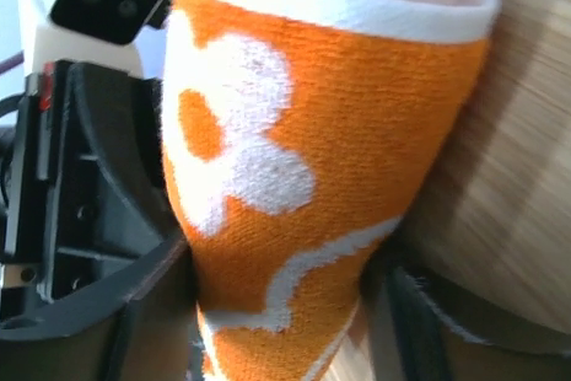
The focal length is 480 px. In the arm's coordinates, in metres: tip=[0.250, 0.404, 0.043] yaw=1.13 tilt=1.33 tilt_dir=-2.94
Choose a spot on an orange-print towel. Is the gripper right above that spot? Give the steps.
Orange-print towel: pixel (323, 66)
Spot straight below the gripper: (366, 241)
Offset right in the image ≈ 0.063 m (as if seen from straight overhead; perspective puts the point's pixel left of the landing spot)
Offset up in the image ≈ 0.037 m
Image right, in the arm's axes = (cos(yaw), sin(yaw)) = (cos(1.13), sin(1.13)) = (0.427, 0.904)
Image up, in the arm's axes = (-sin(yaw), cos(yaw)) = (-0.904, 0.427)
Move = offset right × image right + offset up × image up = 0.063 × (0.427, 0.904) + 0.037 × (-0.904, 0.427) = (-0.007, 0.073) m
Target = tip + move = (0.250, 0.404) + (-0.007, 0.073) = (0.243, 0.477) m
Distance to move = √((-0.007)² + 0.073²) = 0.073 m
Lined up (within 0.02 m)? 0.073 ≥ 0.02, so no
